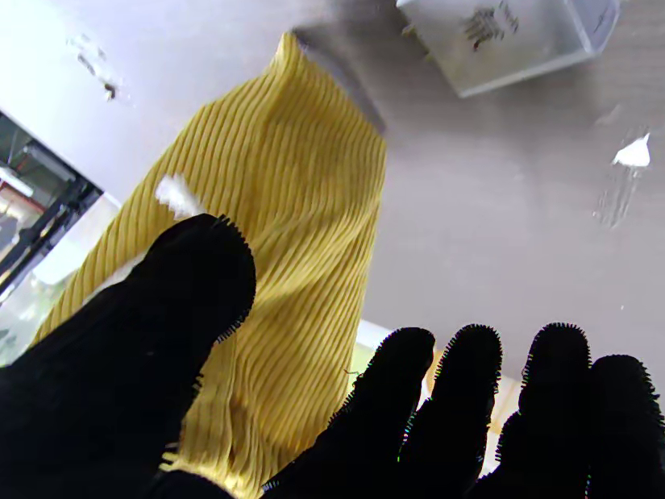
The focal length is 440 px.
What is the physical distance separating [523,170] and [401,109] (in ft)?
0.240

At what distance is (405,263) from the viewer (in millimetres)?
424

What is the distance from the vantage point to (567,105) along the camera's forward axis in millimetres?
173

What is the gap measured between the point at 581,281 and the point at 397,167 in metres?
0.144

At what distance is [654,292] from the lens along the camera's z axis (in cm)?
24.0

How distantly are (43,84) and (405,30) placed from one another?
573mm

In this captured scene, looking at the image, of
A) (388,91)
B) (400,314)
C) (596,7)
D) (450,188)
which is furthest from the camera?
(400,314)

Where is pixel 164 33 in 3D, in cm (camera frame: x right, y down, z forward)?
(-11.4, -14.8, 31.9)

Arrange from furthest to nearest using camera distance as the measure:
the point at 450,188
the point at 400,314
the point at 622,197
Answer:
the point at 400,314, the point at 450,188, the point at 622,197

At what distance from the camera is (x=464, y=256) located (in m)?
0.342

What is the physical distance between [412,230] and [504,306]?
11.1 cm

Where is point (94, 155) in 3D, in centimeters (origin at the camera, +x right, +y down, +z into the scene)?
(-38.3, -15.4, 77.1)

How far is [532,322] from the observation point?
0.369m

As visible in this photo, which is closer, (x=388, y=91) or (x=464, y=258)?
(x=388, y=91)

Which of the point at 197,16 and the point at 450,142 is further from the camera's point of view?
the point at 197,16

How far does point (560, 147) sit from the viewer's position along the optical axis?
194 mm

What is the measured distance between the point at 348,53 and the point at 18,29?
0.426m

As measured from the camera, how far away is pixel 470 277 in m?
0.368

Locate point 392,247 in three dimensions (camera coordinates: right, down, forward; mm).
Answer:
(57, -1, 409)

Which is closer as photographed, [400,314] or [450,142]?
[450,142]

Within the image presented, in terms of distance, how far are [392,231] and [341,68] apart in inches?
6.59

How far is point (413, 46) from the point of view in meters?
0.197

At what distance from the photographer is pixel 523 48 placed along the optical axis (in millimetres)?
133
